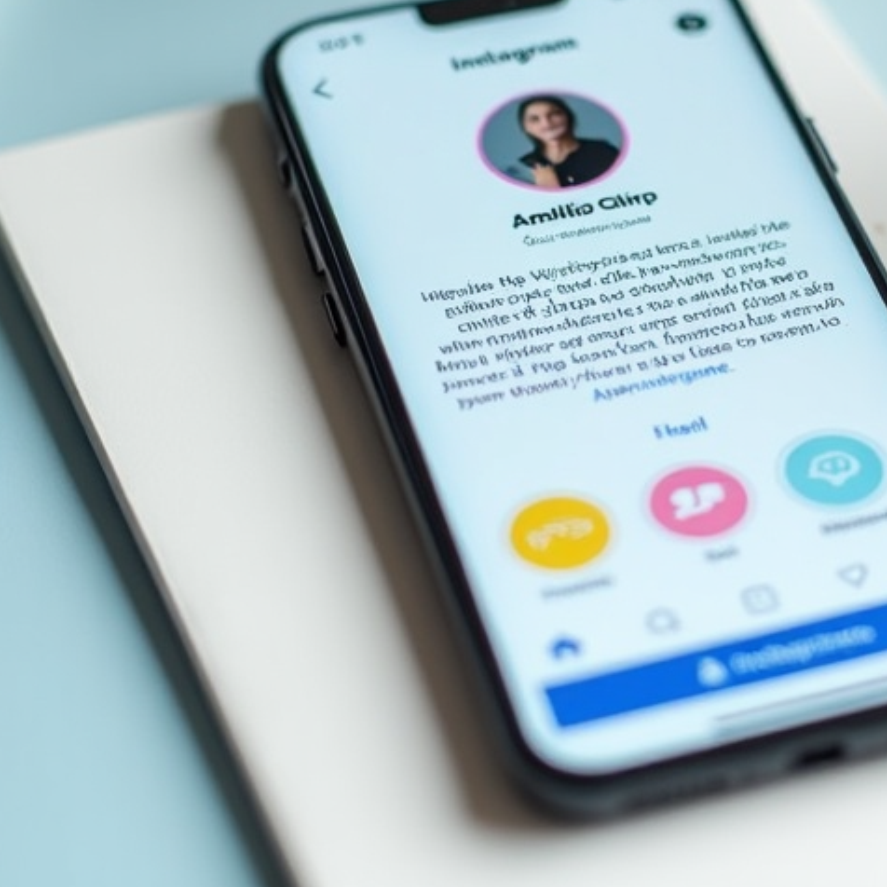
distance the smartphone located at [651, 390] to the spot at [835, 28]:
4 in
depth at the spot at [835, 28]:
24 in
the smartphone located at [651, 390] observed depth:
20 in
the spot at [125, 163] depth estimate:
23 in
true distance the spot at [390, 129] to the spot at [125, 163]:
2 in
the spot at [753, 81] depth estimate:
22 in
